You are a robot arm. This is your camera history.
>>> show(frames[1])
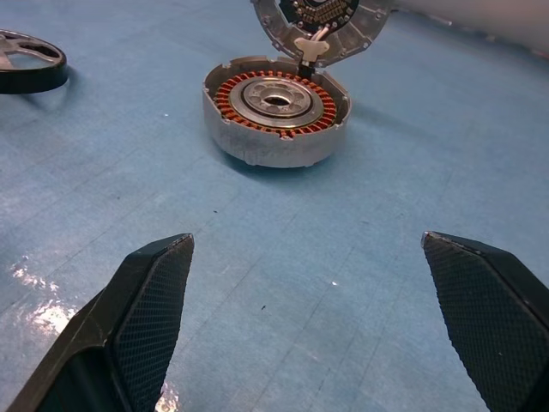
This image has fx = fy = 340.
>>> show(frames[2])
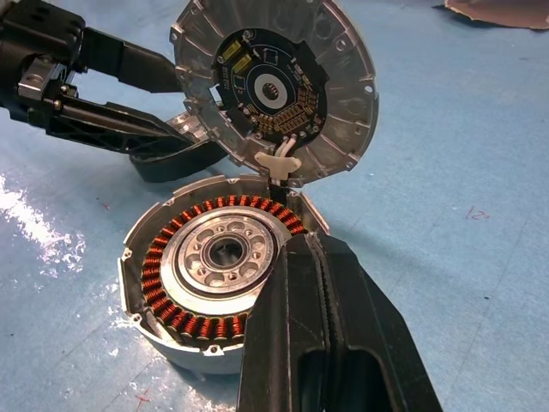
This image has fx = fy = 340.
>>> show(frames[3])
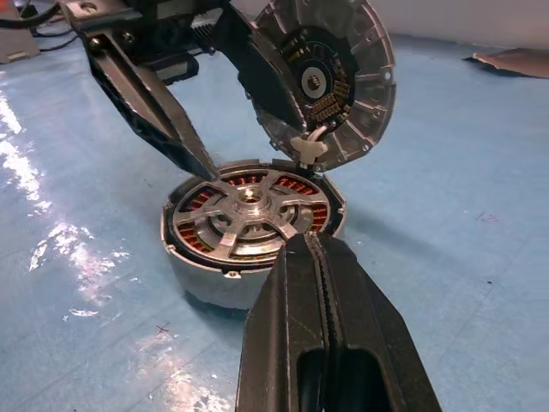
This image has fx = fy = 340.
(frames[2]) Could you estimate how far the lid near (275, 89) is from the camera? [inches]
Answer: about 5.7 in
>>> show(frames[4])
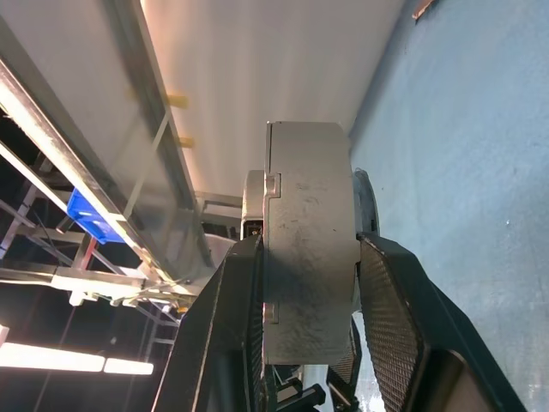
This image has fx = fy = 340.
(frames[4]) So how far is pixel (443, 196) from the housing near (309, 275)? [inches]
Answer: about 10.8 in
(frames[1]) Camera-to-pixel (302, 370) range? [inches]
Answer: about 6.5 in
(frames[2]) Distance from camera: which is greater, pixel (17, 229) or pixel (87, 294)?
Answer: pixel (17, 229)
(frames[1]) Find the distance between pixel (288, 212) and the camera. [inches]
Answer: about 8.8 in
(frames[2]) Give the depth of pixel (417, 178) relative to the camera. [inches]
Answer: about 8.7 in
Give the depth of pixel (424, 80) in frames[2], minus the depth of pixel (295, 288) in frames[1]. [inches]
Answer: 4.4 in
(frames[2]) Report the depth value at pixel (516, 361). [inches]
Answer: about 5.6 in
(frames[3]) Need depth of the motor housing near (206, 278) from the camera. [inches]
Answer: about 5.9 in
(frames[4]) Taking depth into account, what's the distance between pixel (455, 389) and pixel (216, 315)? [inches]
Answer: about 1.7 in
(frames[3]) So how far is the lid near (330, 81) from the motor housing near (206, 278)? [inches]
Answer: about 4.4 in
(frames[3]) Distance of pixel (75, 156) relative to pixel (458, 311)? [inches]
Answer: about 13.0 in
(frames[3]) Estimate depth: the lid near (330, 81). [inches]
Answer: about 6.7 in
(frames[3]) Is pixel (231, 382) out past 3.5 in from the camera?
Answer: yes
